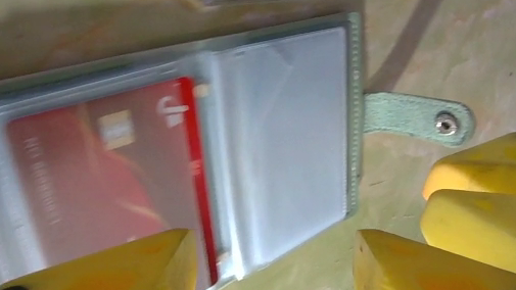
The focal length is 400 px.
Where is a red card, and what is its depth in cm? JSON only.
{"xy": [111, 165], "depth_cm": 11.9}
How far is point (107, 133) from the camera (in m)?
0.12
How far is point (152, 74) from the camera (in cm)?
12.1
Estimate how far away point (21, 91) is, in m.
0.10
